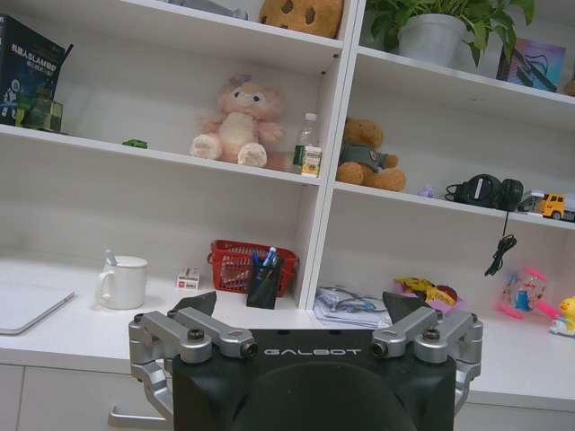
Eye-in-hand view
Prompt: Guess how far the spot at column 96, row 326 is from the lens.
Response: About 63.5 cm.

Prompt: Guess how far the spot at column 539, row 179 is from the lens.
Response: About 122.9 cm.

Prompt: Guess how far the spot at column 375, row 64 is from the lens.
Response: About 92.0 cm.

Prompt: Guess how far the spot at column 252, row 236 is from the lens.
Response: About 112.2 cm.

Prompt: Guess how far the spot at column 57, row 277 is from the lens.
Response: About 85.4 cm.

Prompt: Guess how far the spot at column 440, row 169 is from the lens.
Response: About 118.0 cm.

